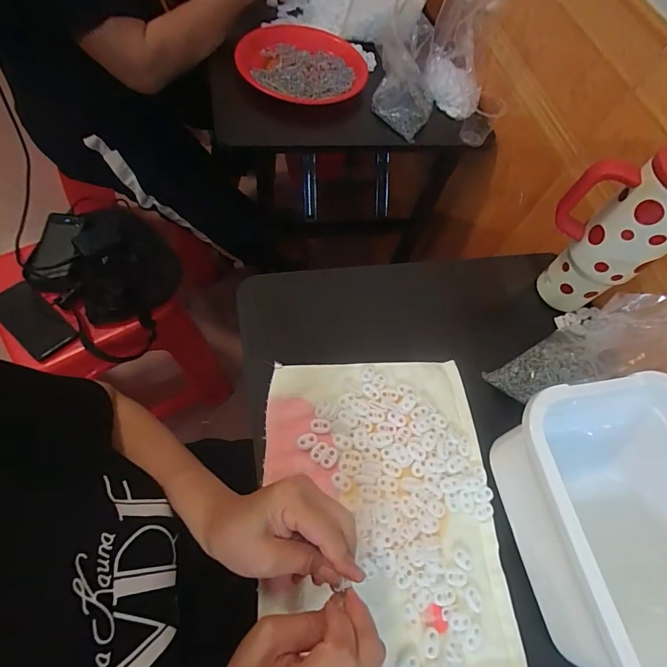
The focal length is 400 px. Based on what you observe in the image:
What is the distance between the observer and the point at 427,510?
40.2cm

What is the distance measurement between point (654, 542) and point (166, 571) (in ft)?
1.59

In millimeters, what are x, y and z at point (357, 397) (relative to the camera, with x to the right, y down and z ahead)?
(27, 72, 446)

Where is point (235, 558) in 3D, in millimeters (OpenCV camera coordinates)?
(-71, 164, 288)

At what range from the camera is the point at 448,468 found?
42.0 centimetres

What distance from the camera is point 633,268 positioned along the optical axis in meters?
0.46

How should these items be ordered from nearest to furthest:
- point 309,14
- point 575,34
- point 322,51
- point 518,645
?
point 518,645, point 575,34, point 322,51, point 309,14

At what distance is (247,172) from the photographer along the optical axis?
3.596 feet

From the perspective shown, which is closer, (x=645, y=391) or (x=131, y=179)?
(x=645, y=391)

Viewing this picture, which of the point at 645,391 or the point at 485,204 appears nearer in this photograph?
the point at 645,391

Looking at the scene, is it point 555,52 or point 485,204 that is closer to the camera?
point 555,52

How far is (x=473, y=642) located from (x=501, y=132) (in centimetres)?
82.7

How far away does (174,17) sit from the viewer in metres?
0.70

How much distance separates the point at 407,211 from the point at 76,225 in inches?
28.27

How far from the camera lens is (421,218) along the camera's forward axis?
0.93m

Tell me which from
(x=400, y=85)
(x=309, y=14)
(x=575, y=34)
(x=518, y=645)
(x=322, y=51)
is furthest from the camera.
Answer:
(x=309, y=14)

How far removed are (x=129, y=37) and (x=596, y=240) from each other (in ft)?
2.66

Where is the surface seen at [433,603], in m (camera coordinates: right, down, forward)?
(0.093, 0.252, 0.369)

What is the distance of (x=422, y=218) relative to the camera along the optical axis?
0.93 meters

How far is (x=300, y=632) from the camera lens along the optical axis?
0.27 metres

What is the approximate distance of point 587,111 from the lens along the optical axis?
1.831 feet

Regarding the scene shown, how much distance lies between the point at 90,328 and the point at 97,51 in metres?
0.49

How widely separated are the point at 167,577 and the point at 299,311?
1.123 feet
